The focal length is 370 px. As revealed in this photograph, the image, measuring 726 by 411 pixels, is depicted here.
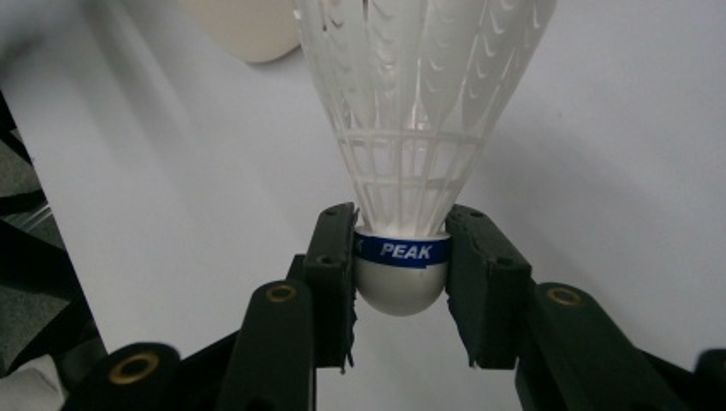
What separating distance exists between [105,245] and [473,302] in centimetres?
22.5

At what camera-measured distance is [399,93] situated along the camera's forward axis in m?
0.061

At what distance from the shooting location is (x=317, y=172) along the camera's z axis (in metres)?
0.201

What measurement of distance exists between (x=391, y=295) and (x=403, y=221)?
1.7 centimetres

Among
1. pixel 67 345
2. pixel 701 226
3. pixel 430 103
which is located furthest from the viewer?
pixel 67 345

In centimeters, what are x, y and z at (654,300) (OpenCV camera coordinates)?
(11.8, 3.8, 14.9)

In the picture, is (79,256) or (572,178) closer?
(572,178)

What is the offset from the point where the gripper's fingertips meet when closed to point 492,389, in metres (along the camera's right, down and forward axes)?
(0.045, 0.067, 0.040)

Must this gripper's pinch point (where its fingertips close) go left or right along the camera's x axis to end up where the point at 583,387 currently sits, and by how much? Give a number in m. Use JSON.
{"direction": "right", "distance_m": 0.020}

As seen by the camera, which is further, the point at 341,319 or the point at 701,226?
the point at 701,226

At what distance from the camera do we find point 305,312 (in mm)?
63

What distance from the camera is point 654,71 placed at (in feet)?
0.582

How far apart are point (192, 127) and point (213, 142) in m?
0.020

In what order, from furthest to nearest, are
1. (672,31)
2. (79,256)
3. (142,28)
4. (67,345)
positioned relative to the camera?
(67,345) → (142,28) → (79,256) → (672,31)

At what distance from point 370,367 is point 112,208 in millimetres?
181

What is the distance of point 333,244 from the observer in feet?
0.257

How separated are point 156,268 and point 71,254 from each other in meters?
0.063

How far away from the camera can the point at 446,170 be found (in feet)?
0.222

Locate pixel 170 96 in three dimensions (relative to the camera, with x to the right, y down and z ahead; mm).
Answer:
(-125, -72, 241)

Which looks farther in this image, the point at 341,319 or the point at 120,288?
the point at 120,288

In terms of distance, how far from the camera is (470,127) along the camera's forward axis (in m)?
0.064

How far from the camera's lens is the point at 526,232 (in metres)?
0.168

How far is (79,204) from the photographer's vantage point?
0.758ft

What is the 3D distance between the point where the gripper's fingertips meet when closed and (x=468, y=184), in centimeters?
8.3

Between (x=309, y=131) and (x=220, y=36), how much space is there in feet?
0.227

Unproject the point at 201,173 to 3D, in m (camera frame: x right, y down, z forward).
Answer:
(-0.094, -0.019, 0.218)

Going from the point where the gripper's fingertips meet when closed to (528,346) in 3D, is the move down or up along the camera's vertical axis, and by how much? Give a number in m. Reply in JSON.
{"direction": "down", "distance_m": 0.018}
